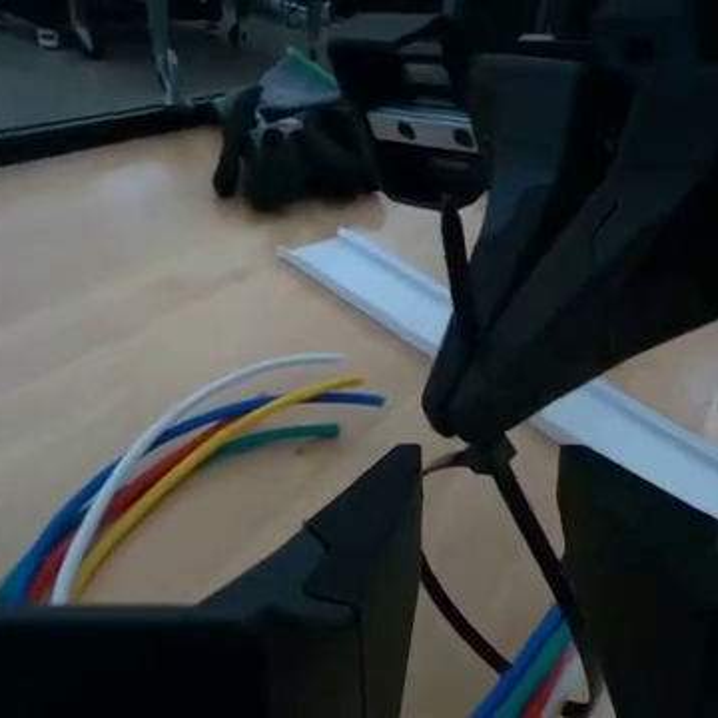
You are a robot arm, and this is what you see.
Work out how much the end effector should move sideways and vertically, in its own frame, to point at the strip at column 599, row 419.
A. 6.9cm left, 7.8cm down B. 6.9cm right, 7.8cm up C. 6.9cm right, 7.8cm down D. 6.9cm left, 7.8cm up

C.

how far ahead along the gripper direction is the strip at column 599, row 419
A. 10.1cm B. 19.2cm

B.

